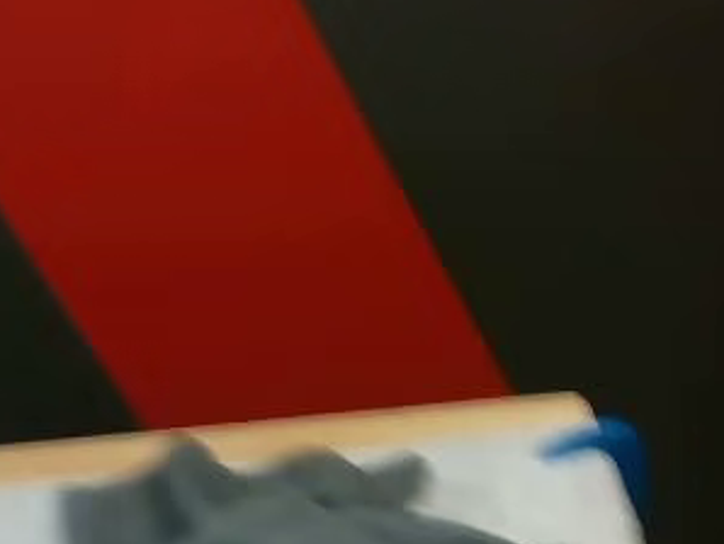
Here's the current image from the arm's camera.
In this image, the depth of the spot at (513,49) is roughly 1049 mm.
In this image, the depth of the spot at (275,486) is roughly 775 mm.
In this image, the depth of the spot at (88,168) is roughly 1078 mm.
